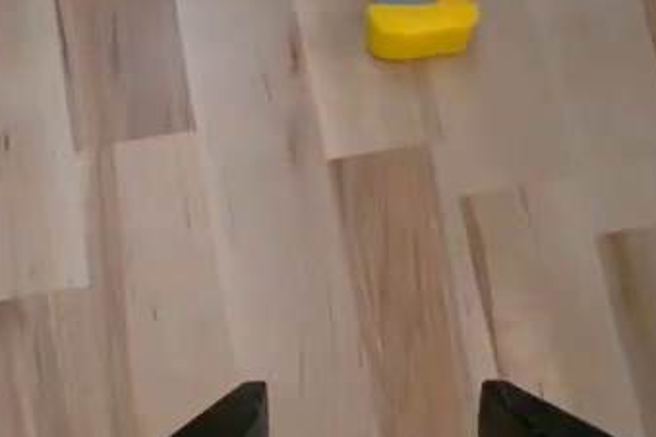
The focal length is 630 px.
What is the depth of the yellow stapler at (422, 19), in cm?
22.2
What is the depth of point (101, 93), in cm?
22.2
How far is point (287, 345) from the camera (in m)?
0.212
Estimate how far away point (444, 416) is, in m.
0.211
